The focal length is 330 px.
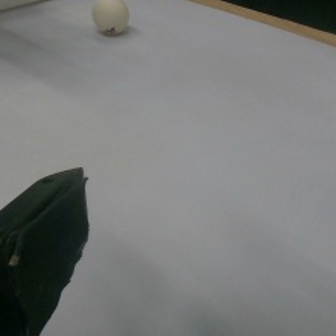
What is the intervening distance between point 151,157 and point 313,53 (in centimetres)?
24.9

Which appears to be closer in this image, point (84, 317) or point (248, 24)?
point (84, 317)

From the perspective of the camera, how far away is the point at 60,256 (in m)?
0.077

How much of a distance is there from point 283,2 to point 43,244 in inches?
75.59

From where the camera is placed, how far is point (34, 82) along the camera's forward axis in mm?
299

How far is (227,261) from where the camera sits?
0.172 meters

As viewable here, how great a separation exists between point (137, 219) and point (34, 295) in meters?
0.125

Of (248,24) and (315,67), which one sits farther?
(248,24)

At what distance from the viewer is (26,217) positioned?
67 mm

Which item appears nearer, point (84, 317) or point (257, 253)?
point (84, 317)

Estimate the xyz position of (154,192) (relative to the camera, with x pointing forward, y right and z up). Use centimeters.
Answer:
(20.7, -0.8, -1.5)

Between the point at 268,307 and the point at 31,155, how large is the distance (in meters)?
0.176

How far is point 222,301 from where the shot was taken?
0.512ft

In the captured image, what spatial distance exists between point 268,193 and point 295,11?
5.753 feet

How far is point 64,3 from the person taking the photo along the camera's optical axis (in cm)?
44.6

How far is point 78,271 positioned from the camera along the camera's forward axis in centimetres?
16.8

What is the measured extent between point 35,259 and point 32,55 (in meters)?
0.318

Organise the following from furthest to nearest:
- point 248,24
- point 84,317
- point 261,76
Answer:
point 248,24, point 261,76, point 84,317

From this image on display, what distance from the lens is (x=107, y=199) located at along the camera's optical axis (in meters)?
0.202

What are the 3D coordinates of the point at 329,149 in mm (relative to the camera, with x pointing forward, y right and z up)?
(239, 121, 14)

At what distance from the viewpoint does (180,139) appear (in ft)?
0.805

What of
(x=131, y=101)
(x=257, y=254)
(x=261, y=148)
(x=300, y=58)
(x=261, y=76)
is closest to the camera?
(x=257, y=254)

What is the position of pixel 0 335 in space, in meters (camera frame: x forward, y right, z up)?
(0.066, -0.032, -0.032)
